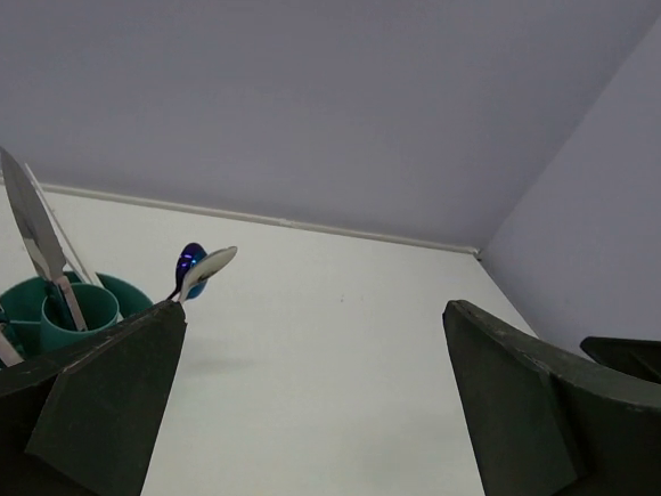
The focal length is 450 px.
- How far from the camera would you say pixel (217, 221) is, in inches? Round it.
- Looks like 31 in.
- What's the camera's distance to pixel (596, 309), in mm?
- 879 mm or so.
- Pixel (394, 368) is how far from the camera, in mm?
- About 671 mm.
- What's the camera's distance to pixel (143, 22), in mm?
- About 600 mm from the camera.
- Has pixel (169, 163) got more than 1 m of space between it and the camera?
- no
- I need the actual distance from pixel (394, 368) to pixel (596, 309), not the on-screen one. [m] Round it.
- approx 0.48 m
